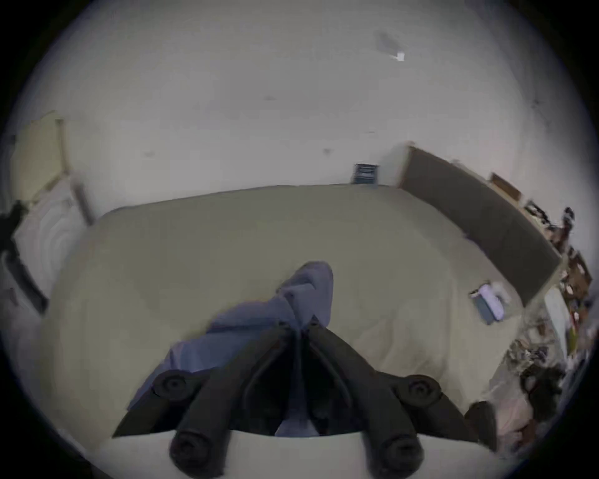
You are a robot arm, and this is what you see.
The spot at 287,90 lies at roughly 66.4 cm from the camera.
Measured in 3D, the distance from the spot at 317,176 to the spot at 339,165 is 16.0 cm.
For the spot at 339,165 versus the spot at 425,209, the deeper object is the spot at 339,165.
